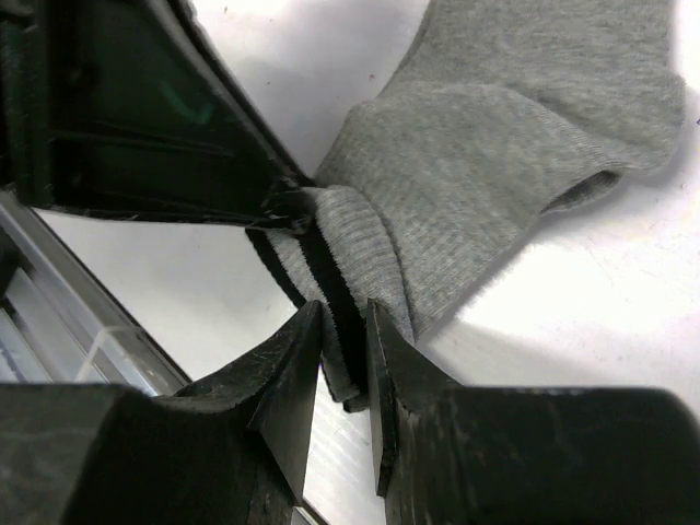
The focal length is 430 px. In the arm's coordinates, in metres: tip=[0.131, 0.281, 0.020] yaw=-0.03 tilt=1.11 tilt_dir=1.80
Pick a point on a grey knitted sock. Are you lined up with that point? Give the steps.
Grey knitted sock: at (518, 106)
Where the gripper would land if lowered vertically: (343, 313)
Error right in the image ≈ 0.061 m
Error up in the image ≈ 0.063 m
Image right, in the arm's axes = (cos(yaw), sin(yaw)) = (cos(-0.03), sin(-0.03)) = (1.000, -0.030)
Image up, in the arm's axes = (-sin(yaw), cos(yaw)) = (0.030, 1.000)
Move = error right * image right + error up * image up = 0.061 * (1.000, -0.030) + 0.063 * (0.030, 1.000) = (0.063, 0.061) m
Target = tip + move = (0.131, 0.281) + (0.063, 0.061) = (0.194, 0.342) m
Distance to move = sqrt(0.063^2 + 0.061^2) = 0.088 m
Lined up (within 0.02 m)? 0.088 >= 0.02, so no
